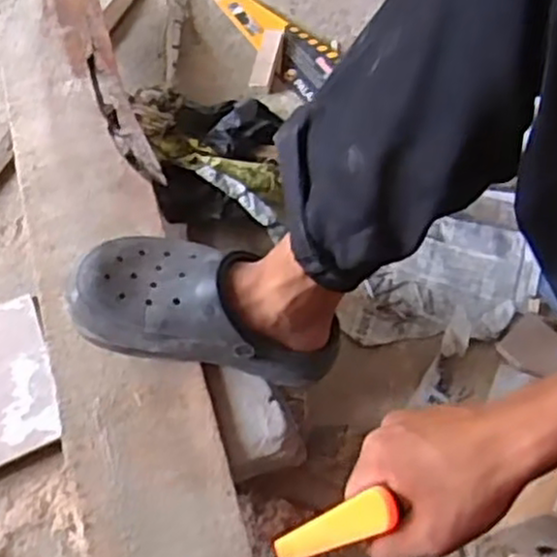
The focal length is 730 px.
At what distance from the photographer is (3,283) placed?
0.86 meters

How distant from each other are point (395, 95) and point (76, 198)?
441mm

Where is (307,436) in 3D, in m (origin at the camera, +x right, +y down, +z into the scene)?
(0.029, 0.160, 0.804)

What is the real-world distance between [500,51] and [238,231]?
19.82 inches

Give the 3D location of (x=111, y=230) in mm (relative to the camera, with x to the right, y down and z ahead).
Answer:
(-186, -56, 806)

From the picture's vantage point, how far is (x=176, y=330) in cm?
68.8

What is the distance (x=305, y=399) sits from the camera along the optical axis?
0.82m

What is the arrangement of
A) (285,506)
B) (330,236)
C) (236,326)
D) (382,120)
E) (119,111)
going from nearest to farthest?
(382,120), (330,236), (236,326), (285,506), (119,111)

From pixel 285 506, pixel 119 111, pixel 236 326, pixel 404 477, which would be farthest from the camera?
pixel 119 111

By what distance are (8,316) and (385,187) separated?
501mm

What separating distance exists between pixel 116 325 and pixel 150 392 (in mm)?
83

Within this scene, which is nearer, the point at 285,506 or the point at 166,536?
the point at 166,536

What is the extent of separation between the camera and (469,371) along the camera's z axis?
2.733 ft

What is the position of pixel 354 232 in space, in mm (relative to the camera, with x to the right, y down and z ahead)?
(61, -40, 596)

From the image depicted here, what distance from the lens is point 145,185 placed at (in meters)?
0.82

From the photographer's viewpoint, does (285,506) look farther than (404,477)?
Yes

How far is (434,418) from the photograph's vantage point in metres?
0.45

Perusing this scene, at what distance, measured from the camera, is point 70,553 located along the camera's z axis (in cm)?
75.6

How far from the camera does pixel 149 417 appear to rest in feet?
2.38

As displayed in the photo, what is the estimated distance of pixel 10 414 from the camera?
79.3 centimetres

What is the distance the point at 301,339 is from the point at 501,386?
247 millimetres

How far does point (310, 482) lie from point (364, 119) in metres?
0.41

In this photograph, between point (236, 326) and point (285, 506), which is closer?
point (236, 326)
